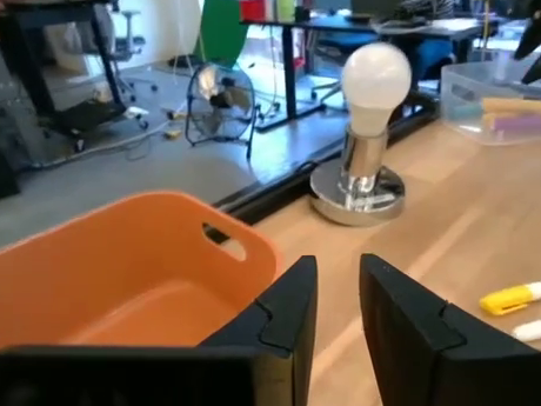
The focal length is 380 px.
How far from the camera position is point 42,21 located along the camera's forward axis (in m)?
2.53

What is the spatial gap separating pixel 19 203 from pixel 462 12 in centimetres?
290.9

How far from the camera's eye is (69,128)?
288.9cm

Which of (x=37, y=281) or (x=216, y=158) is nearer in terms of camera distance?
(x=37, y=281)

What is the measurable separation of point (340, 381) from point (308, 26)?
8.004ft

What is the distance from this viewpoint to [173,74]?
4.54m

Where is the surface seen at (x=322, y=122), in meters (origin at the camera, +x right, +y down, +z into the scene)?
(0.436, -0.657, 3.120)

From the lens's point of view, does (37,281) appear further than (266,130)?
No

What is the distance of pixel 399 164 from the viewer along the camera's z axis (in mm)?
476

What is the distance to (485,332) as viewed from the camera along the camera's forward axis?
6.0 centimetres

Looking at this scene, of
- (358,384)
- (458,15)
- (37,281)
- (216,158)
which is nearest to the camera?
(358,384)

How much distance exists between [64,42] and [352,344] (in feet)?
12.01

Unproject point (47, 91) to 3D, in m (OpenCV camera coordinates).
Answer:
(-1.557, -0.783, 2.784)

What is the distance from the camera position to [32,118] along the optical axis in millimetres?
2636

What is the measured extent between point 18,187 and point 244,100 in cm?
150.9

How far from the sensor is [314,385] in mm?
226

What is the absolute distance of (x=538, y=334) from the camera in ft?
0.76

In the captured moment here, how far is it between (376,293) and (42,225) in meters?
2.33

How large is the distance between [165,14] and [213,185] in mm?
3013

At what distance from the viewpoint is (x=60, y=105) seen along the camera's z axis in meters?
3.12

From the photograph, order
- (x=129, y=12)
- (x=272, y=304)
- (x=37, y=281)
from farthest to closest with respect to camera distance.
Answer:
(x=129, y=12)
(x=37, y=281)
(x=272, y=304)

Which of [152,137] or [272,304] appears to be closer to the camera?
[272,304]

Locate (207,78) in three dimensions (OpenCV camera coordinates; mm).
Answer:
(-430, -864, 2686)
